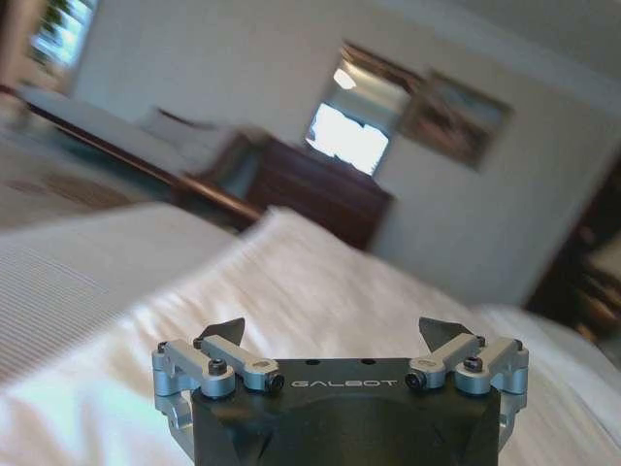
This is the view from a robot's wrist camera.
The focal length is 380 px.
How far away from the viewer does the point at x=214, y=50 sit? Reply in plain English.
Answer:
From the lens, the point at x=214, y=50 is about 3.49 m away.
How far does the point at x=467, y=16 lie from the point of view of this shot? Reply in plain English.
Answer:
The range from the camera to the point at x=467, y=16 is 3.20 m.
camera to the point at x=549, y=134 distance pls
Reply in plain English.
Answer:
From the viewpoint of this photo, the point at x=549, y=134 is 3.32 m away.
How far away does the point at x=230, y=33 sit from the point where this was shot? Reply in plain English.
Answer:
Along the camera's viewing axis, the point at x=230, y=33 is 3.45 m out.
